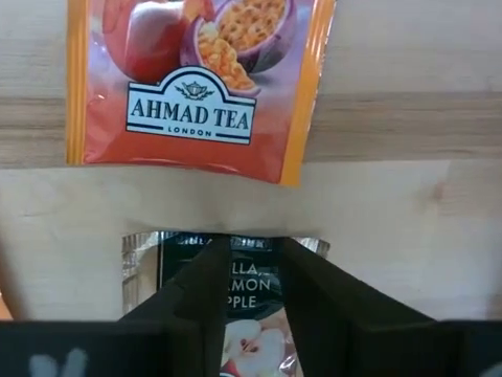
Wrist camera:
In this wrist camera shot, should the pale silver sachet located at (140, 274) be moved to the right or to the left to line up with the gripper?
right

From the camera's view, does the orange sachet located at (200, 79) sit left or right of the gripper?
left

Looking at the frame, which way is the orange sachet located at (200, 79) from the pale silver sachet located at (140, 274), up or down?
up

